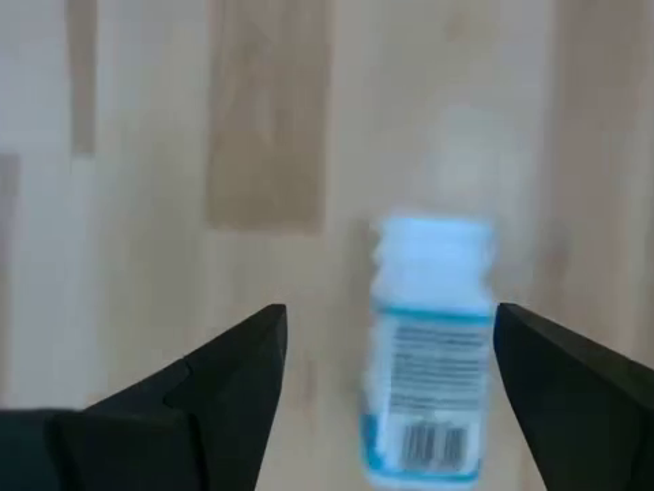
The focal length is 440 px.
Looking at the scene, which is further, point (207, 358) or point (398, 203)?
point (398, 203)

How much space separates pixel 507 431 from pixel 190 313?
143mm

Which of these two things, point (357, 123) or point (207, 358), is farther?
point (357, 123)

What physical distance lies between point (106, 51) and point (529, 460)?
24.1cm

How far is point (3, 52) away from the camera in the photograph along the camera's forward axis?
0.175 meters

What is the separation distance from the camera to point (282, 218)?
179 mm

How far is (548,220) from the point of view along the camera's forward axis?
17.9cm

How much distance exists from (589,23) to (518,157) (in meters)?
0.062

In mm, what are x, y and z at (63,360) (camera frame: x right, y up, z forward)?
(-105, -46, 182)

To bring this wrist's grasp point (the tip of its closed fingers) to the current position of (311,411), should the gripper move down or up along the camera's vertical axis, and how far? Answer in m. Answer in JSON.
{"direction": "down", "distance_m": 0.050}

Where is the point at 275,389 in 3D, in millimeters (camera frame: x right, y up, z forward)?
(-11, -31, 95)

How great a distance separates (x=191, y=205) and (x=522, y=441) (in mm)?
171

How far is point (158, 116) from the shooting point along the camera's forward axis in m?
0.176

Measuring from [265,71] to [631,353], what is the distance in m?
0.195

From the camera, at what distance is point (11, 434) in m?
0.036

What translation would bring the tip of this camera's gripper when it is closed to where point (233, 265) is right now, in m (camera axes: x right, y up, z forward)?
(-0.055, 0.011, 0.072)

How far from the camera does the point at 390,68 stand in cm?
17.5

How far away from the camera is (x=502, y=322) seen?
100mm

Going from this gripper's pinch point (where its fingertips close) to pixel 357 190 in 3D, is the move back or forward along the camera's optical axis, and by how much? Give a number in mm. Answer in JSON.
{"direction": "forward", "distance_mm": 70}

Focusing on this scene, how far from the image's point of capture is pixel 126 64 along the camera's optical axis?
0.175 meters

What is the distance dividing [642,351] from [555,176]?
0.283 ft

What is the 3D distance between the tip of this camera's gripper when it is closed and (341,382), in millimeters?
85

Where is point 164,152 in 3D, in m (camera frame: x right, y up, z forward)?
(-0.064, 0.037, 0.177)

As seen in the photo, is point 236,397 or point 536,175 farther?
point 536,175

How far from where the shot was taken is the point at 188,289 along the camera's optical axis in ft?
0.592
